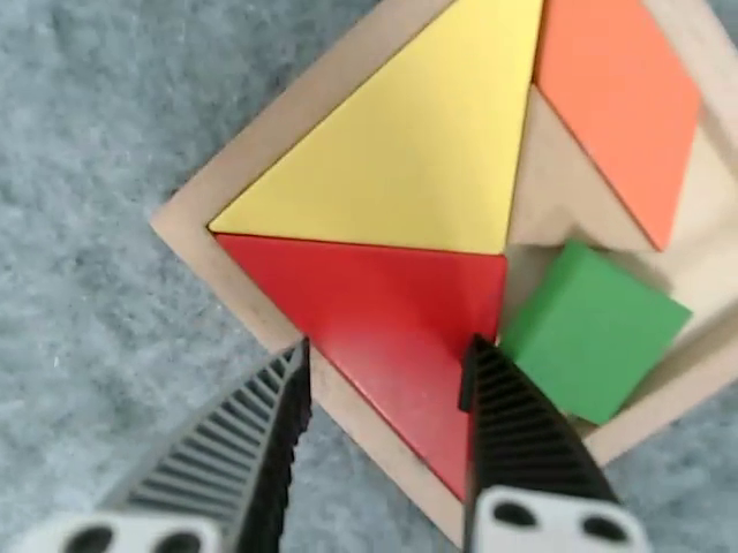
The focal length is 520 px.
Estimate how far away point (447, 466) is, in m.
0.138
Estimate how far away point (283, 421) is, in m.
0.099
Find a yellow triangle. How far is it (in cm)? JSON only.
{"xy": [404, 161], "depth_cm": 11.3}
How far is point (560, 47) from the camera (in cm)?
10.5
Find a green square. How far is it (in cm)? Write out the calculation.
Position in the image: (594, 328)
Endpoints: (532, 293), (646, 375)
Size in pixels = √((646 - 532)² + (375 - 293)²) = 140 px
Physical size ≈ 3.3 cm
Distance = focal length × physical size / size in pixels = 520 × 3.3 / 140 = 12.3 cm
